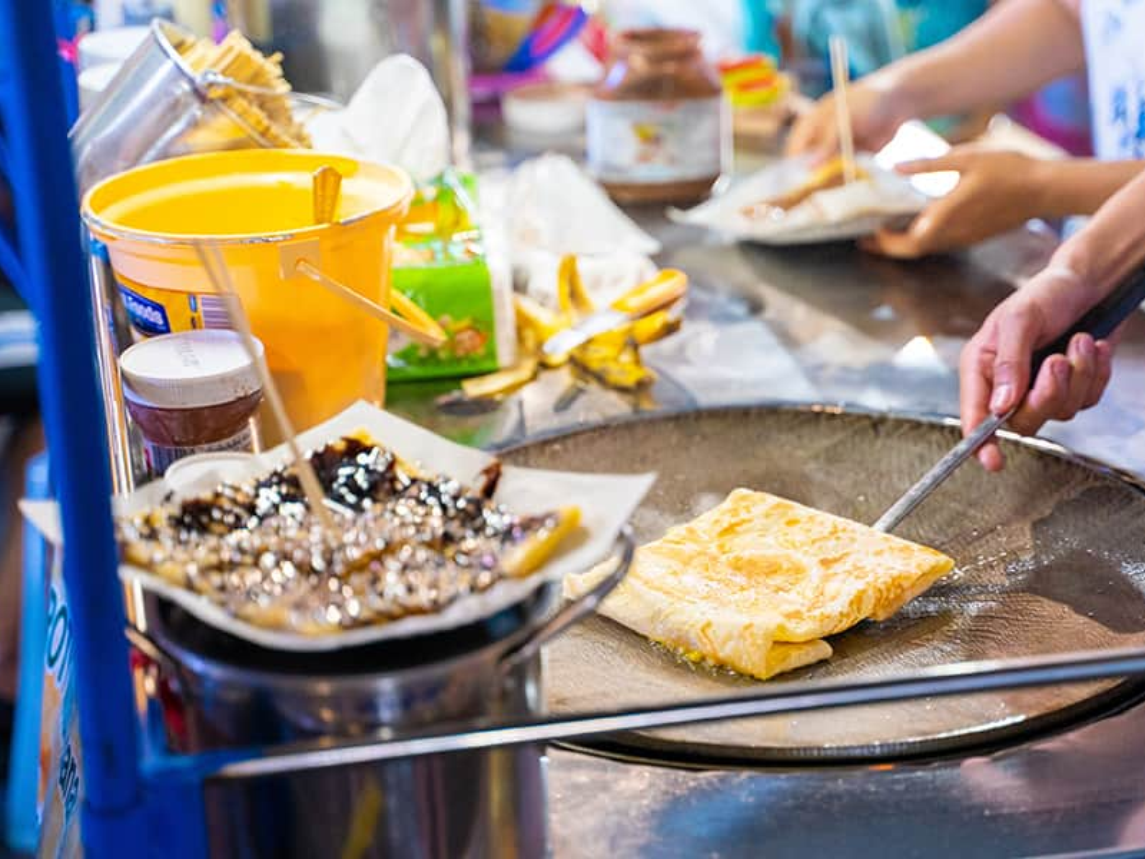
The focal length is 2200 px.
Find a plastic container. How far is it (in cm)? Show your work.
Pixel: (261, 261)
Endpoints: (95, 186), (384, 324)
Apparent span = √((384 - 95)² + (324 - 186)²) = 320 px
True span ≈ 20.4 cm
Depth = focal length · true span / apparent span = 2200 · 20.4 / 320 = 140.2 cm
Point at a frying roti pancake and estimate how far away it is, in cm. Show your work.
Pixel: (765, 584)
Endpoints: (567, 596), (951, 567)
Apparent span = √((951 - 567)² + (596 - 567)²) = 385 px
True span ≈ 22.5 cm
Depth = focal length · true span / apparent span = 2200 · 22.5 / 385 = 128.6 cm
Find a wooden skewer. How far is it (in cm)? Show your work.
Pixel: (266, 380)
Endpoints: (201, 242), (332, 531)
Apparent span = √((332 - 201)² + (531 - 242)²) = 317 px
True span ≈ 15.1 cm
Depth = focal length · true span / apparent span = 2200 · 15.1 / 317 = 104.8 cm
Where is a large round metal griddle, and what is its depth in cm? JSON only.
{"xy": [992, 607], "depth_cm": 131.2}
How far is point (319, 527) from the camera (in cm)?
105.0
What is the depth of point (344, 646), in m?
1.000
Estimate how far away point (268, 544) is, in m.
1.037
